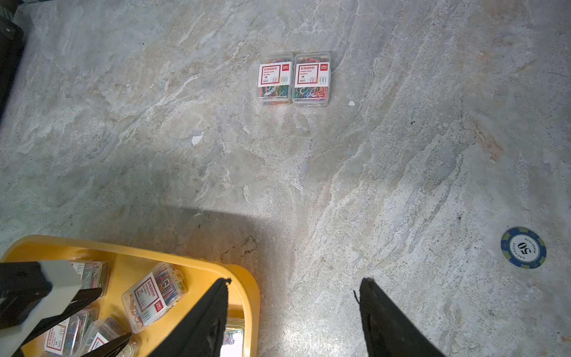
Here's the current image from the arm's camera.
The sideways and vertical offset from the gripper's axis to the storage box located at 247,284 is 5 centimeters to the left and 10 centimeters down.
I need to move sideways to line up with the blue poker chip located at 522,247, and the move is 26 centimeters to the right.
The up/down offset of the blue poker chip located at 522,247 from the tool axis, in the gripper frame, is 8 centimeters down.
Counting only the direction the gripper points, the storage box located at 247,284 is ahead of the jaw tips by 8 centimeters.
